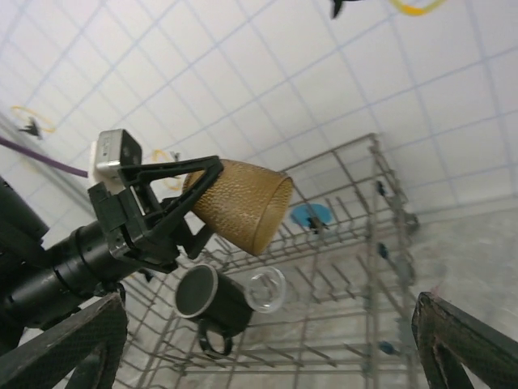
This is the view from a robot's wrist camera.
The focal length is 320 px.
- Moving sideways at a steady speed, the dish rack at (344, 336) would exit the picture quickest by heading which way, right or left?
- right
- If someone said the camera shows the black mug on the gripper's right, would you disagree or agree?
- disagree
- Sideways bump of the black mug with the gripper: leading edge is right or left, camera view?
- left
